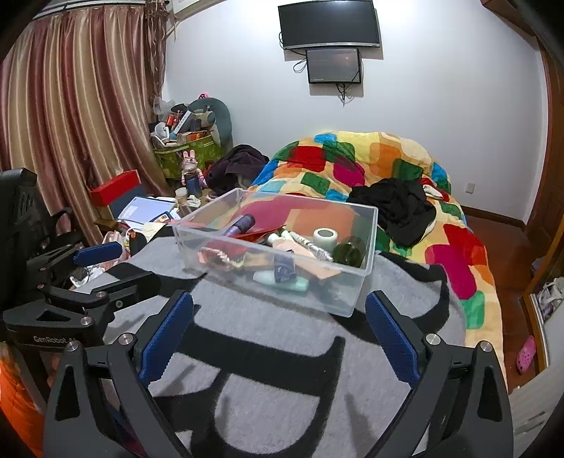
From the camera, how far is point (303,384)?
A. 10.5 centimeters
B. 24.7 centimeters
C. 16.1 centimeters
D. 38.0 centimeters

C

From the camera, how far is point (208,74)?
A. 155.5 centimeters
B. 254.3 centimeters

A

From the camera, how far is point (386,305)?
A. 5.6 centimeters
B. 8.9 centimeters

B

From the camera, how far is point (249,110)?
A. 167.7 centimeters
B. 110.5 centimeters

A

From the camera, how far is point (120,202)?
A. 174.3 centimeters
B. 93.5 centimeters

B

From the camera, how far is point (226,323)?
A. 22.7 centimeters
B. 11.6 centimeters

A

